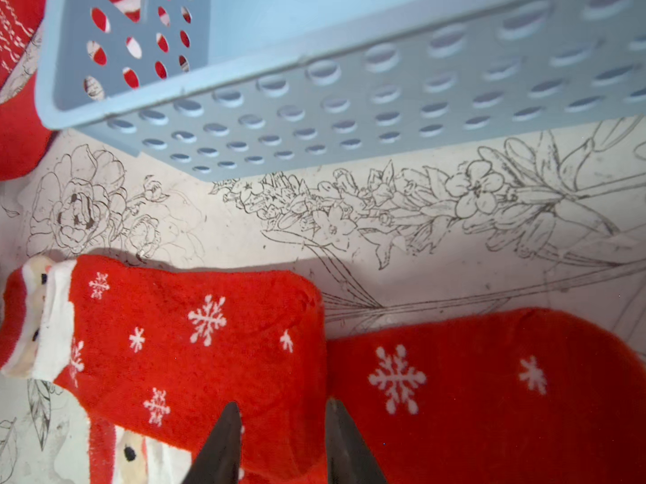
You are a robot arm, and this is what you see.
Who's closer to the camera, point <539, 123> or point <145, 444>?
Point <539, 123>.
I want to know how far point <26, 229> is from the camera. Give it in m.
0.21 m.
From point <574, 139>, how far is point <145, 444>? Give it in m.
0.24 m.
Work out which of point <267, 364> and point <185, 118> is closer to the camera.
Point <185, 118>.
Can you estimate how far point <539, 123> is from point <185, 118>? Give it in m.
0.13 m.
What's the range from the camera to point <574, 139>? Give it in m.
0.13 m.
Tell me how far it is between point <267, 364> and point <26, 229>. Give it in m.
0.23 m.
